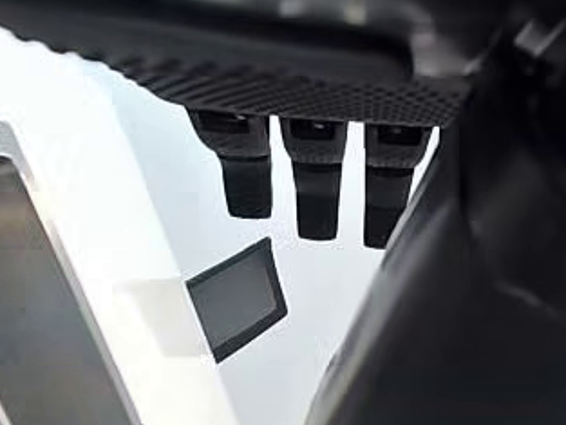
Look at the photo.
Input: How far do you reckon the spot at x=405, y=295 is from the spot at x=78, y=299?
[1] 685 mm [2] 379 mm
Output: [2] 379 mm
Input: What's the camera-distance offset of the spot at x=78, y=299 beyond the spot at x=539, y=396?
[1] 1214 mm [2] 652 mm [3] 350 mm [4] 2260 mm
Output: [3] 350 mm
Input: Estimate the camera's range to the spot at x=405, y=295.
[1] 46 mm [2] 64 mm
Output: [2] 64 mm
Input: What is the direct line distance between the spot at x=194, y=66 and the spot at x=431, y=203?
[1] 136 mm [2] 65 mm [3] 15 mm [4] 31 mm
Output: [4] 31 mm
Input: Depth estimate for the spot at x=194, y=66, please.
[1] 67 mm [2] 48 mm
Output: [1] 67 mm
Input: Could you check which is nearer to the camera, the spot at x=387, y=91 or the spot at x=259, y=161?
[1] the spot at x=387, y=91 [2] the spot at x=259, y=161
Output: [1] the spot at x=387, y=91
Input: distance camera the spot at x=431, y=203
[1] 597 mm [2] 281 mm [3] 133 mm [4] 62 mm
Output: [4] 62 mm
Input: how far apart the spot at x=387, y=91 and the spot at x=259, y=161
[1] 21 mm [2] 194 mm [3] 44 mm [4] 93 mm
Output: [4] 93 mm
